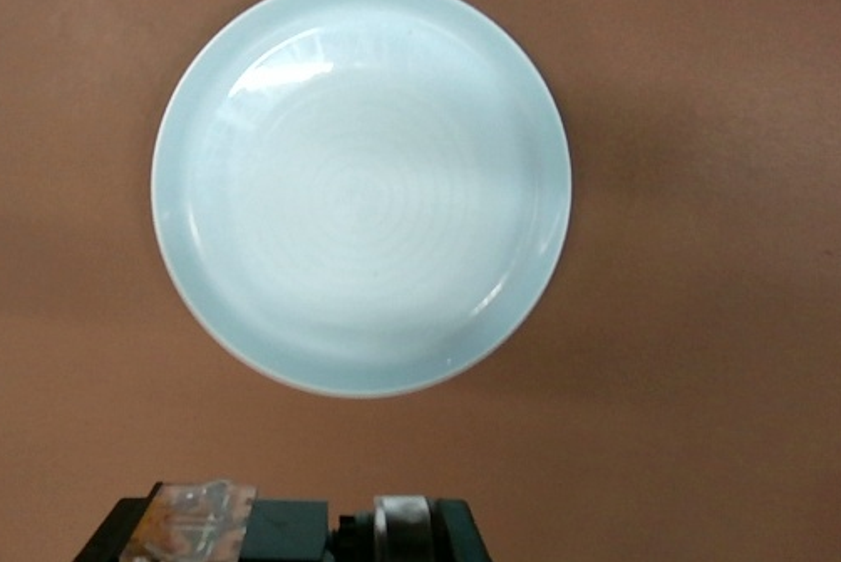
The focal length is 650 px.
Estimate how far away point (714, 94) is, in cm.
27.8
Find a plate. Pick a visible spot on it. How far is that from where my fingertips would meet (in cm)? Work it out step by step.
Where the fingertips would meet: at (291, 548), depth ≈ 16.4 cm
Plate: at (362, 185), depth ≈ 29.5 cm
Forward = object depth − fingertip depth = 29.5 − 16.4 = 13.1 cm
Right of the fingertips ≈ 2.4 cm
Down from the fingertips ≈ -11.5 cm
Distance = √(forward² + right² + down²) = √(13.1² + 2.4² + (-11.5)²) = 17.6 cm
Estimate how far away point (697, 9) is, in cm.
26.8
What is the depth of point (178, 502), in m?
0.141
